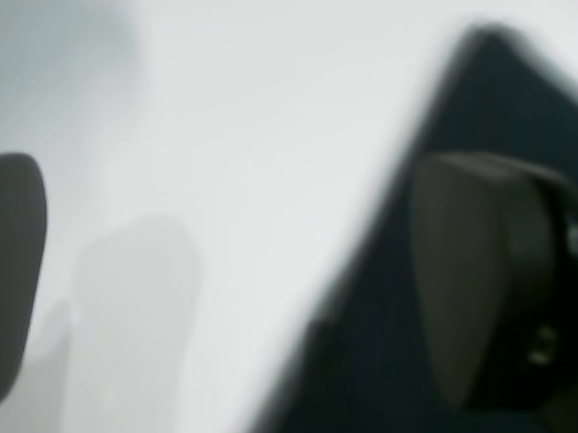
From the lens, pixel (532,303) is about eight centimetres away.
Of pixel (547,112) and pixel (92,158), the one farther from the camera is pixel (547,112).
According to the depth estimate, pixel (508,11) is twenty-four centimetres from the camera.
